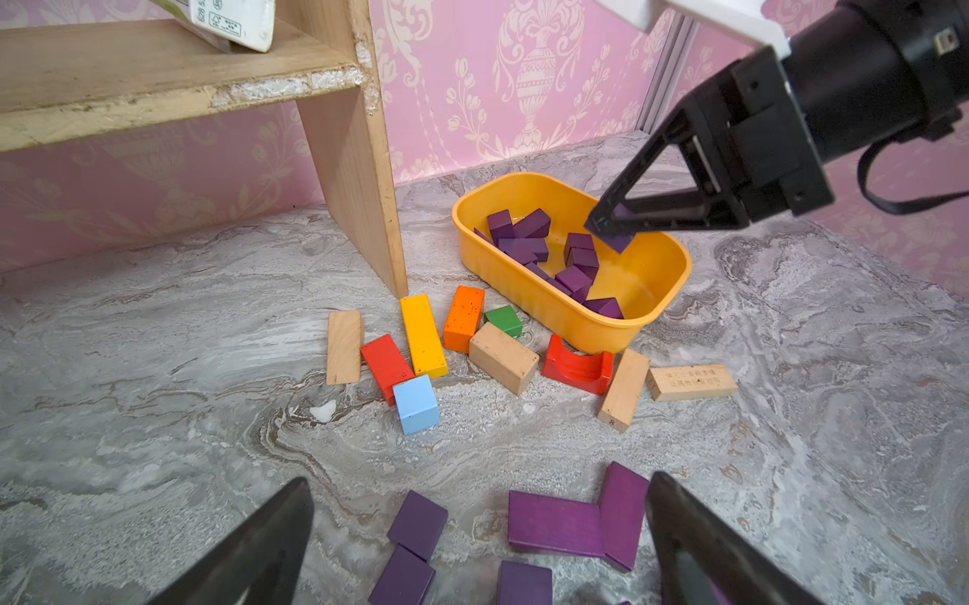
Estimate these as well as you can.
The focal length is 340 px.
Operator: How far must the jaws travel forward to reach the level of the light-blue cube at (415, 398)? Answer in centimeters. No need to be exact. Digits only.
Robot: 15
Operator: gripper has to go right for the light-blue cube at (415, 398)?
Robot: No
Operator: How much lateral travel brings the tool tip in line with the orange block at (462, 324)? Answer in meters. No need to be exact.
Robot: left: 0.02
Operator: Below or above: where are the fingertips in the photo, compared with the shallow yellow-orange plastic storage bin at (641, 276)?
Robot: Below
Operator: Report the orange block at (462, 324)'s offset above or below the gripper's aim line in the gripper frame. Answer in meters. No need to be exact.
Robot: down: 0.08
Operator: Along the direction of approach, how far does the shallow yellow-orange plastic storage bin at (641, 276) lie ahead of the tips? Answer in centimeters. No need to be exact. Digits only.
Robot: 31
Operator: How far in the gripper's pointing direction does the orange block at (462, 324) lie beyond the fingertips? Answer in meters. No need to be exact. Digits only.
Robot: 0.22
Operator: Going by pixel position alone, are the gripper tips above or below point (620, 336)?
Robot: Below
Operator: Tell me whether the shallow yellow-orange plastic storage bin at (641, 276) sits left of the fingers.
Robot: No
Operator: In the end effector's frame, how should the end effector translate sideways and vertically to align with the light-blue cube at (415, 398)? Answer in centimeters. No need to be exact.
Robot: left: 5, down: 10
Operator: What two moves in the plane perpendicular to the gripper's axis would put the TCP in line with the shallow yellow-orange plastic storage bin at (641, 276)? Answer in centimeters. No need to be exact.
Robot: right: 19, down: 8
